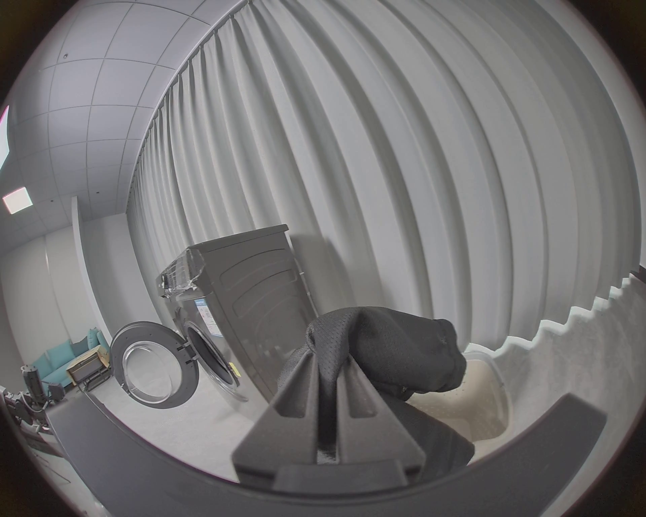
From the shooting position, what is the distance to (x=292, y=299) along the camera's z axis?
0.638m

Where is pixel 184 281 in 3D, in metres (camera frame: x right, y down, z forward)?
(-0.364, 0.064, 0.381)

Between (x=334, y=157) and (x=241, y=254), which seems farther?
(x=334, y=157)

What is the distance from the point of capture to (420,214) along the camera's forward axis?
2.074ft

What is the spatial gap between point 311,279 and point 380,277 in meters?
0.335

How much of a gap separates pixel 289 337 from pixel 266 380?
0.164 m

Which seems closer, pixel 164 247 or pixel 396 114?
pixel 396 114

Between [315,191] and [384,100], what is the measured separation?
18.99 inches

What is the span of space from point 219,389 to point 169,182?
1.759 m

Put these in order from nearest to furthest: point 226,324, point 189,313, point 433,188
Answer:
1. point 226,324
2. point 189,313
3. point 433,188

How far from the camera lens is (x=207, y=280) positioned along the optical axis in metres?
0.385

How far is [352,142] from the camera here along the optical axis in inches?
25.28

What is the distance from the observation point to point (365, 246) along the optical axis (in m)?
0.769

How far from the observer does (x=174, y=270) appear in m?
0.425

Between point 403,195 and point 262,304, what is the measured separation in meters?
0.651

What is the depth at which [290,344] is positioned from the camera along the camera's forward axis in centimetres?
56.9

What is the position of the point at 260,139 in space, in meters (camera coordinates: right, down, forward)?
(-0.313, -0.588, 0.744)

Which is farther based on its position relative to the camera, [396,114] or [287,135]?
[287,135]

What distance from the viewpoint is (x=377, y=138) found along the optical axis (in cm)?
58.4

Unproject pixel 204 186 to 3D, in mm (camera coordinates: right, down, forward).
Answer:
(-846, -504, 1045)

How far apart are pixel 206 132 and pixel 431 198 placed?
1503mm

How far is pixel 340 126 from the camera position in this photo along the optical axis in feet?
2.144

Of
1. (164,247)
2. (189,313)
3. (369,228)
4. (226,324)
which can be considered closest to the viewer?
(226,324)
